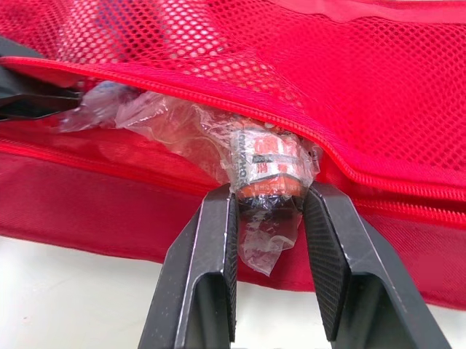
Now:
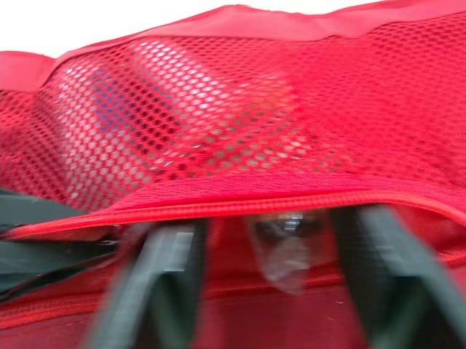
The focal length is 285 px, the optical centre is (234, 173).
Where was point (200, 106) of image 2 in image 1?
[177, 41]
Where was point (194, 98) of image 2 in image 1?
[173, 34]
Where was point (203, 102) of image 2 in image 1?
[180, 39]
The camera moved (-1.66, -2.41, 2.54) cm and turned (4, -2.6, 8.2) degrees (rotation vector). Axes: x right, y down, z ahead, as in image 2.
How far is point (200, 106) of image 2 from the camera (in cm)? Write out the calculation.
Match in image 1: (177, 41)
Lens distortion: small
Without the rotation = (177, 41) rotated by (-4, 2.6, -8.2) degrees = (176, 74)
Disparity in y = 74 - 106 = -32 px
Pixels from centre = 74 - 173 = -99 px
Depth = (focal length * move down - pixels from centre * move ahead) / disparity = (285 * (-2.41) - (-99) * 2.54) / (-32) = (-686.85 - (-251.46)) / (-32) = -435.39 / (-32) = 13.6 cm
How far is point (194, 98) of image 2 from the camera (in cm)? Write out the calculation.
Match in image 1: (173, 34)
Lens distortion: small
Without the rotation = (173, 34) rotated by (-4, 2.6, -8.2) degrees = (171, 68)
Disparity in y = 68 - 98 = -30 px
Pixels from centre = 68 - 173 = -105 px
Depth = (focal length * move down - pixels from centre * move ahead) / disparity = (285 * (-2.41) - (-105) * 2.54) / (-30) = (-686.85 - (-266.7)) / (-30) = -420.15 / (-30) = 14.0 cm
